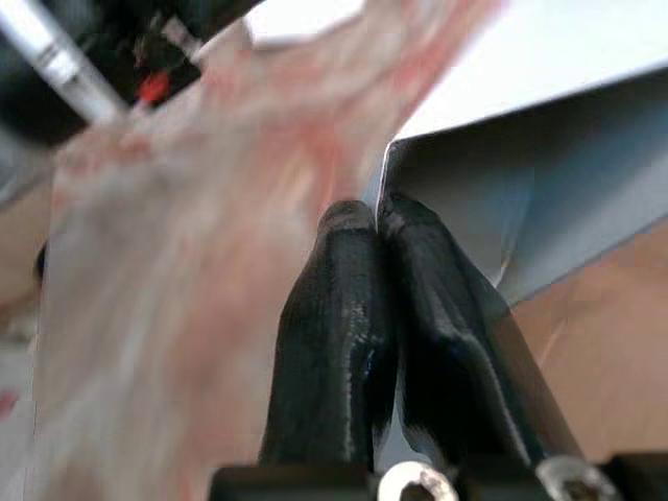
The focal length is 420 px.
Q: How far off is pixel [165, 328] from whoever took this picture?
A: Close to 214 mm.
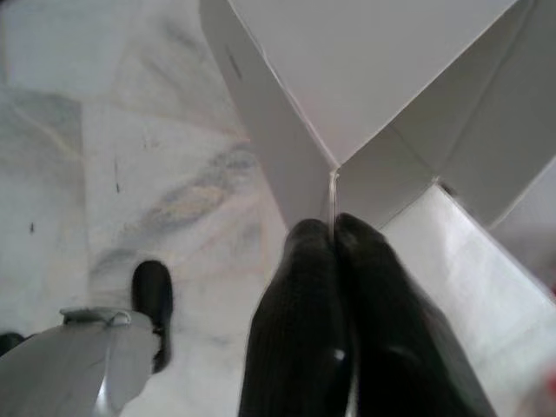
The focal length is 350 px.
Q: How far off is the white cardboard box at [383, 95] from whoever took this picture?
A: Close to 109 mm.
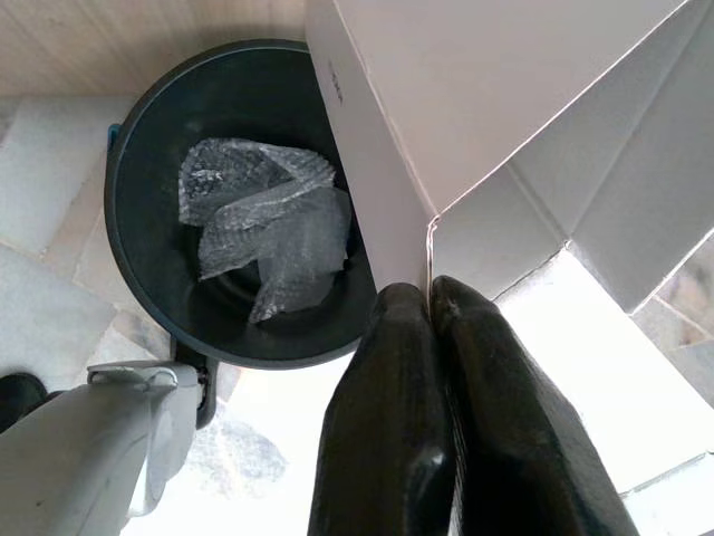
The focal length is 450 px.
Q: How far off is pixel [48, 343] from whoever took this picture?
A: Close to 608 mm.
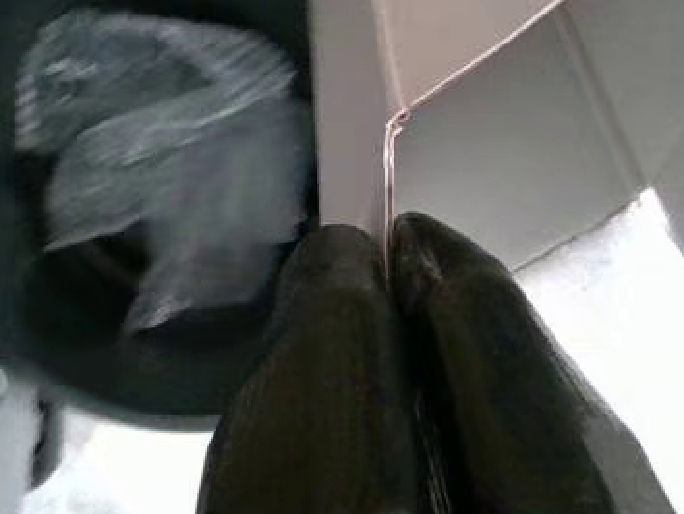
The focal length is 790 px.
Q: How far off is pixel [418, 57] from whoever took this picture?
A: Close to 100 mm.
